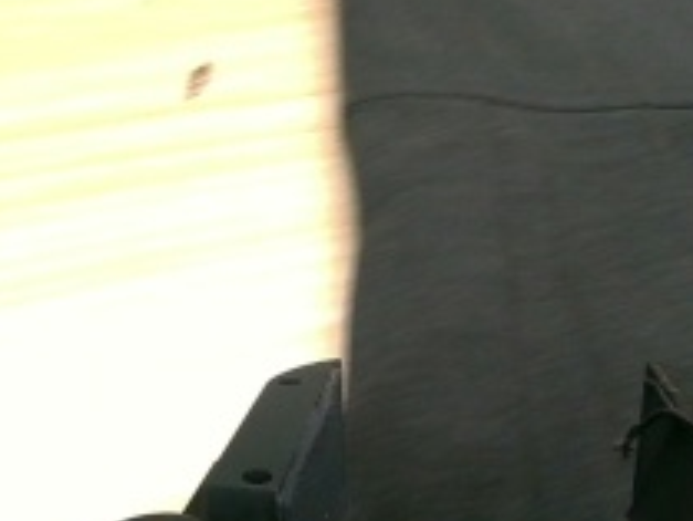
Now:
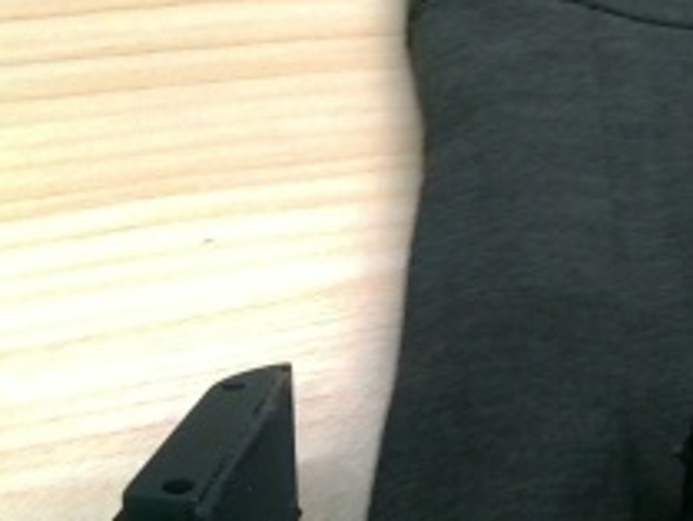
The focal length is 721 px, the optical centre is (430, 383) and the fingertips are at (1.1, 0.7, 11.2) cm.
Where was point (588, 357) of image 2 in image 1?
[490, 378]
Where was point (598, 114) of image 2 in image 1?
[494, 189]
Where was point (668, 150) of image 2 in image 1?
[554, 212]
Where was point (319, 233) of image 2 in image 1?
[283, 295]
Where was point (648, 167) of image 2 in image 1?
[539, 227]
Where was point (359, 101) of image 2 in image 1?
[309, 185]
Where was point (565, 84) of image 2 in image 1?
[466, 167]
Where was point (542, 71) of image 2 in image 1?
[447, 158]
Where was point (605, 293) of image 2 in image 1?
[504, 329]
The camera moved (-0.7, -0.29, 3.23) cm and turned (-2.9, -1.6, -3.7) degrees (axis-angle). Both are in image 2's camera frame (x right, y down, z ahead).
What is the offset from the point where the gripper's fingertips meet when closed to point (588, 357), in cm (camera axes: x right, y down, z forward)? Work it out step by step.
Same point in image 1: (490, 378)
Lens distortion: small
Without the rotation = (490, 378) rotated by (2.9, 1.6, 3.7) degrees = (512, 346)
Disparity in x = 512 − 588 = -76 px
Pixels from centre = 512 − 430 = 82 px
Depth = (focal length × move right − pixels from centre × move ahead) ÷ disparity = (721 × (-0.7) − 82 × 3.23) ÷ (-76) = (-504.7 − 264.86) ÷ (-76) = -769.56 ÷ (-76) = 10.1 cm
Right of the camera = (x − centre x) × depth ÷ focal length = (588 − 430) × 10.1 ÷ 721 = 2.2 cm
Down from the camera = (y − centre y) × depth ÷ focal length = (357 − 383) × 10.1 ÷ 721 = -0.4 cm
Offset = (right, down, depth) − fingertips = (2.2, -0.4, 10.1) − (1.1, 0.7, 11.2) = (1.1, -1.1, -1.1) cm
Between the fingers? maybe
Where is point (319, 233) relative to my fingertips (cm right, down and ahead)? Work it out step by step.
Same point in image 1: (283, 295)
Lens distortion: small
Without the rotation = (283, 295) rotated by (2.9, 1.6, 3.7) degrees = (310, 250)
Disparity in y = 250 − 233 = 17 px
Pixels from centre = 250 − 383 = -133 px
Depth = (focal length × move down − pixels from centre × move ahead) ÷ disparity = (721 × (-0.29) − (-133) × 3.23) ÷ 17 = (-209.09 − (-429.59)) ÷ 17 = 220.5 ÷ 17 = 13.0 cm
Right of the camera = (x − centre x) × depth ÷ focal length = (319 − 430) × 13.0 ÷ 721 = -2.0 cm
Down from the camera = (y − centre y) × depth ÷ focal length = (233 − 383) × 13.0 ÷ 721 = -2.7 cm
Offset = (right, down, depth) − fingertips = (-2.0, -2.7, 13.0) − (1.1, 0.7, 11.2) = (-3.1, -3.4, 1.8) cm
Between the fingers? no
